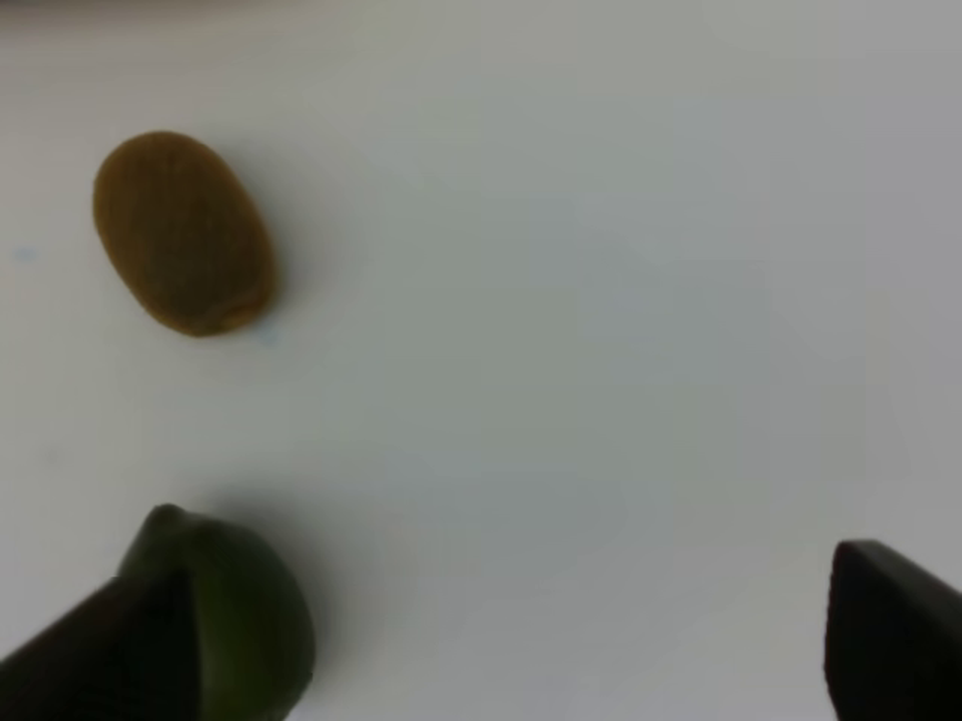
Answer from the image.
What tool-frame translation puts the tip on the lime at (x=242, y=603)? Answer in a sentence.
I'd say 7.1cm to the left, 10.0cm down and 13.1cm forward.

